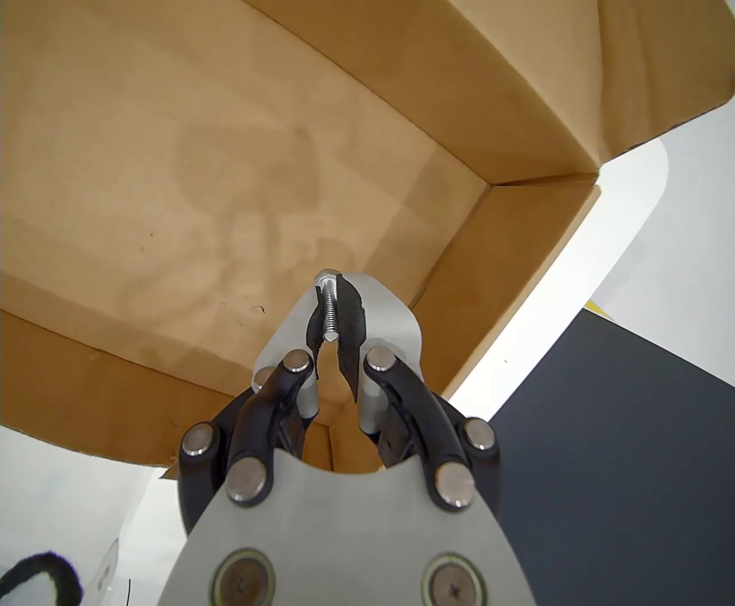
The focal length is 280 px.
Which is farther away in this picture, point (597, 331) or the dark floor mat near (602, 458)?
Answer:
Point (597, 331).
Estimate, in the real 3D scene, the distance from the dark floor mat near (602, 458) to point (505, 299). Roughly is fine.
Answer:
29 inches.
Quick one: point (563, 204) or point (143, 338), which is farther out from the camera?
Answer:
Point (143, 338).
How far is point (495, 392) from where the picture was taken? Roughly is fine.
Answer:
9 inches.
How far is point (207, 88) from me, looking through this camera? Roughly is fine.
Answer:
5 inches.
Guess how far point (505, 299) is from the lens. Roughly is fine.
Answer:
5 inches.
